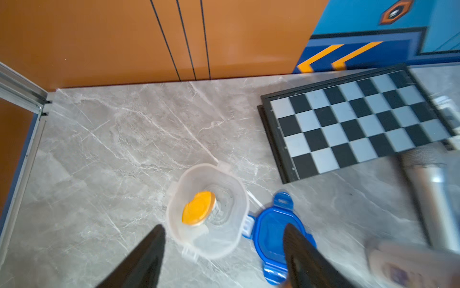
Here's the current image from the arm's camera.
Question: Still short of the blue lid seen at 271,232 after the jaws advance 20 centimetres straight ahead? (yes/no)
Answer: No.

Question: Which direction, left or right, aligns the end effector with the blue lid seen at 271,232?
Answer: I'd say right.

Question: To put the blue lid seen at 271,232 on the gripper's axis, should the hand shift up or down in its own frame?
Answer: It's down in the gripper's frame.

